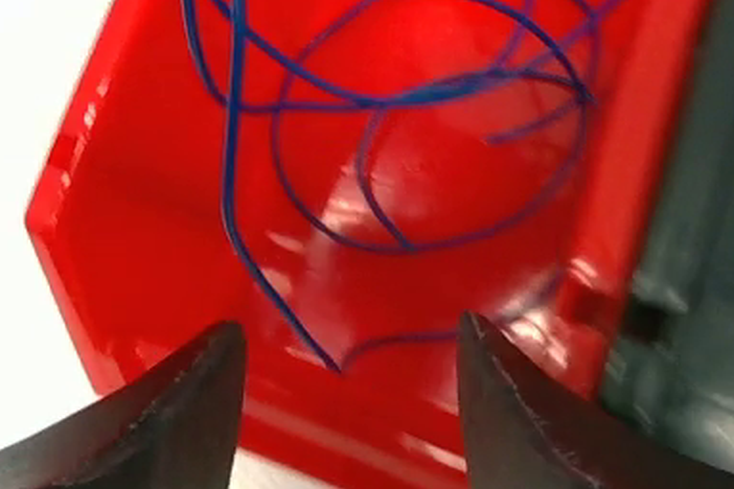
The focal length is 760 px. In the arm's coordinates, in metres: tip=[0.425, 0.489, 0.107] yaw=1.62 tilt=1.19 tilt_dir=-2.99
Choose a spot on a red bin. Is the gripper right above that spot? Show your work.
Red bin: at (142, 156)
Where the gripper would land: (418, 374)
Error right in the picture ~ -0.048 m
Error up in the picture ~ 0.042 m
Picture right, in the arm's axes = (cos(yaw), sin(yaw)) = (cos(1.62), sin(1.62)) = (-0.049, 0.999)
Picture up, in the arm's axes = (-sin(yaw), cos(yaw)) = (-0.999, -0.049)
Move = error right * picture right + error up * picture up = -0.048 * (-0.049, 0.999) + 0.042 * (-0.999, -0.049) = (-0.040, -0.050) m
Target = tip + move = (0.425, 0.489) + (-0.040, -0.050) = (0.385, 0.439) m
Length of the move = sqrt((-0.040)**2 + (-0.050)**2) = 0.064 m
Lined up (within 0.02 m)? 0.064 >= 0.02, so no
